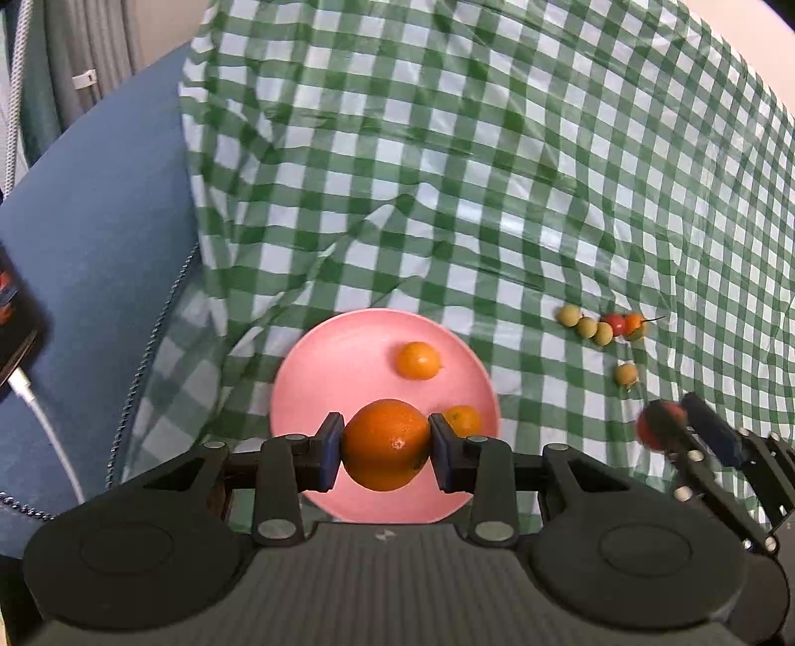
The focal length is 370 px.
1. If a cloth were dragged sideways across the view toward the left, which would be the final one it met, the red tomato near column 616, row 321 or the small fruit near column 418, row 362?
the small fruit
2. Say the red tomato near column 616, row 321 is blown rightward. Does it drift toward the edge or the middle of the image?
the edge
